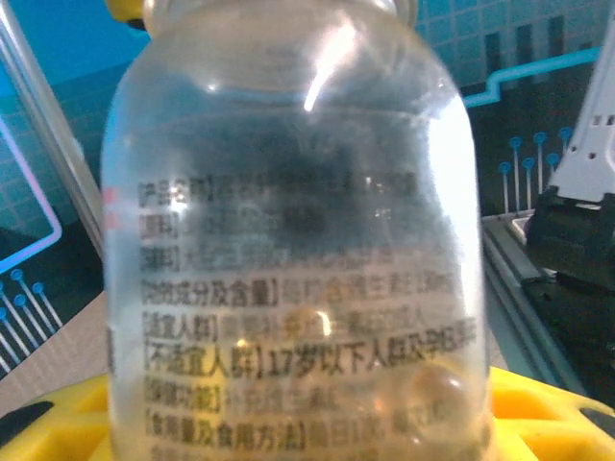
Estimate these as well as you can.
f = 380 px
1. The point at (584, 169) vs the pills located at (428, 394): is the first one nearer the camera? Return a boolean.
False
2. Work out how much farther the point at (72, 224) lies from the camera than the point at (570, 215) does. Answer in a sentence.
That's about 16.7 inches.
3. For this image, determine the depth of the point at (606, 193). Tell me briefly.
About 11.6 inches.
4. please estimate depth for the point at (518, 161)
Answer in a sentence.
Its depth is about 24.2 inches.
5. How far off is the point at (420, 28) from whoever took this picture? Tell me briefly.
22.1 inches or so.
6. Give me the range from the camera to the point at (220, 419). Tell me briefly.
1.8 inches, roughly.
